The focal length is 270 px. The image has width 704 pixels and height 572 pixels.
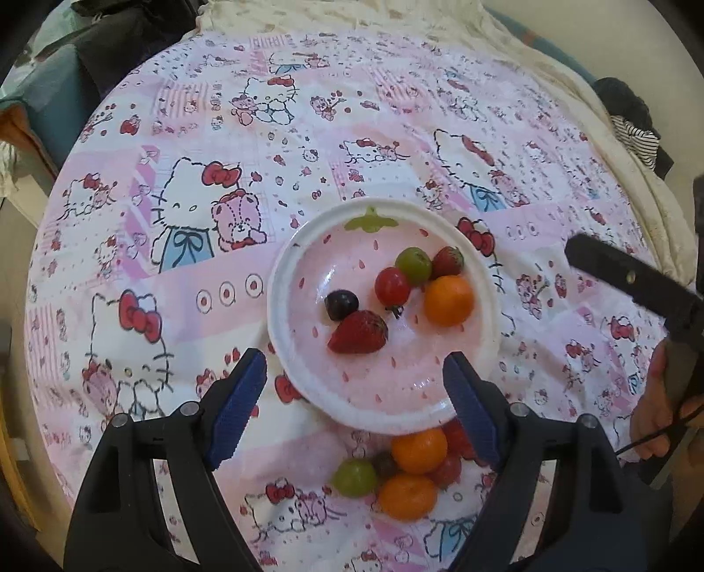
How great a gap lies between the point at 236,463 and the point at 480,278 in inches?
10.11

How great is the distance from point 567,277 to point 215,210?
40.0 cm

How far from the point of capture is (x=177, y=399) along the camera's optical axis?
0.537 feet

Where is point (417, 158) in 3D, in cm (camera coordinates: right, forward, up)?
(7.4, 28.6, 14.4)

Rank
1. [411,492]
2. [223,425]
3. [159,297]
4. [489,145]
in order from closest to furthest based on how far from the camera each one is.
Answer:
[223,425] < [411,492] < [159,297] < [489,145]

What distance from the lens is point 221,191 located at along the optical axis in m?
0.221

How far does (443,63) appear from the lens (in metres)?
0.447

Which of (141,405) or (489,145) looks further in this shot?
(489,145)

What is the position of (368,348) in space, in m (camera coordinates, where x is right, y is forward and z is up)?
(0.011, 0.194, -0.048)

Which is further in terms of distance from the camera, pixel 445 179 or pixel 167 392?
pixel 445 179

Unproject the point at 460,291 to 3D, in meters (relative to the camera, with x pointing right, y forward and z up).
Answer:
(0.087, 0.208, -0.007)

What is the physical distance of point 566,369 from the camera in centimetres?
21.1

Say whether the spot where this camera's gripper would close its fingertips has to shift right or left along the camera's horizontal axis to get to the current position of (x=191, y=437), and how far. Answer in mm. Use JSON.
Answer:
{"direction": "left", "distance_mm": 45}

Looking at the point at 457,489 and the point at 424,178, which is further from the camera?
the point at 424,178

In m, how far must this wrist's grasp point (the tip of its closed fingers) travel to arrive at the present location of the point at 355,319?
0.065

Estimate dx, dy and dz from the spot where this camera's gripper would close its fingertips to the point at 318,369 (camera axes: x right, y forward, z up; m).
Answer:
(-0.026, 0.061, -0.029)

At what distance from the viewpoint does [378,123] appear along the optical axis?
309 millimetres

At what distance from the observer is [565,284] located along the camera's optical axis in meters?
0.264

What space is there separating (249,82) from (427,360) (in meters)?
0.437

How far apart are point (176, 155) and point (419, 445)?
0.355 m

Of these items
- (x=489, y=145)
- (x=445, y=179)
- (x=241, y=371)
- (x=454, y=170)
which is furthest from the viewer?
(x=489, y=145)

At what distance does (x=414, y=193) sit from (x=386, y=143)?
0.275 feet

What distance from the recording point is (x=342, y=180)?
0.837 feet

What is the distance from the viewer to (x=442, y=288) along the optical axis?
210 millimetres

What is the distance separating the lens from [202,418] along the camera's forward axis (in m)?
0.066

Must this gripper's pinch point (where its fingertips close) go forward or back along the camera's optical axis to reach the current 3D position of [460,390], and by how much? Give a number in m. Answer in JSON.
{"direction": "back", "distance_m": 0.039}

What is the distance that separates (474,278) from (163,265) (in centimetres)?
27.9
